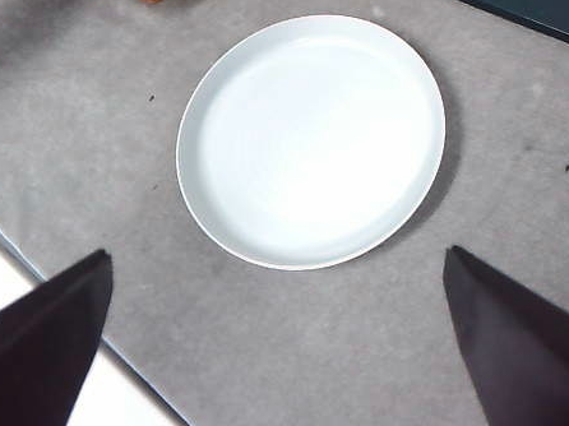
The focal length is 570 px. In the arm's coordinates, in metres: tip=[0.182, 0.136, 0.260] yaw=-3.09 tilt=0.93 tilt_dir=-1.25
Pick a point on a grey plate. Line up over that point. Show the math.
Grey plate: pixel (313, 138)
Where the gripper would land: (420, 384)
Offset right in the picture ≈ -0.053 m
Offset up in the picture ≈ 0.156 m
Picture right, in the arm's axes = (cos(yaw), sin(yaw)) = (cos(-3.09), sin(-3.09)) = (-0.999, -0.052)
Picture up, in the arm's axes = (-sin(yaw), cos(yaw)) = (0.052, -0.999)
Move = offset right · picture right + offset up · picture up = -0.053 · (-0.999, -0.052) + 0.156 · (0.052, -0.999) = (0.061, -0.153) m
Goal = tip + move = (0.182, 0.136) + (0.061, -0.153) = (0.243, -0.017) m
Distance to move = √(0.061² + (-0.153)²) = 0.165 m
Lined up before the move (within 0.02 m)? 0.165 ≥ 0.02, so no
